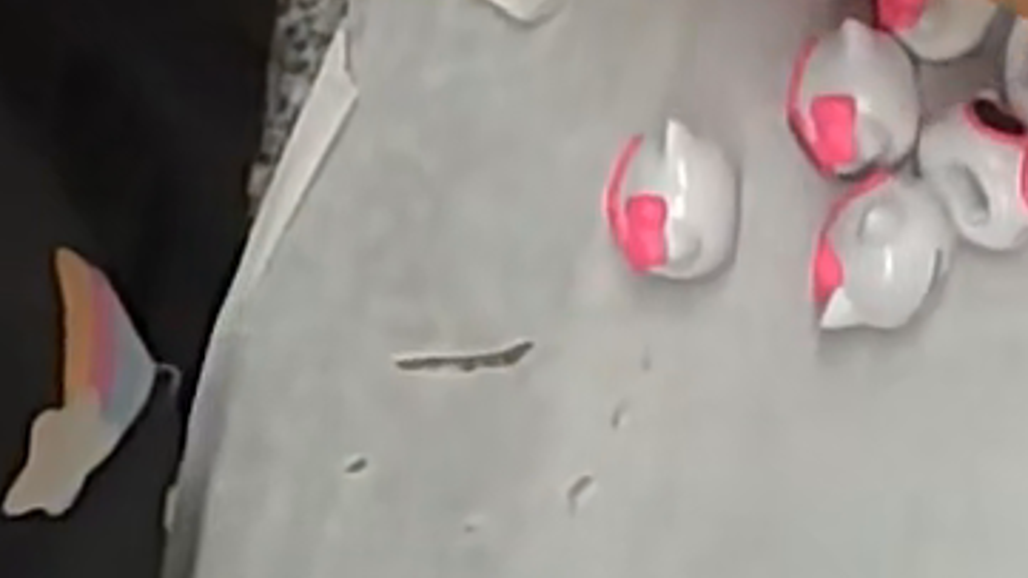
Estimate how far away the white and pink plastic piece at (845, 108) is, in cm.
30.2
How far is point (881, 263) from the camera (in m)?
0.283
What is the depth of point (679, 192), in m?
0.289
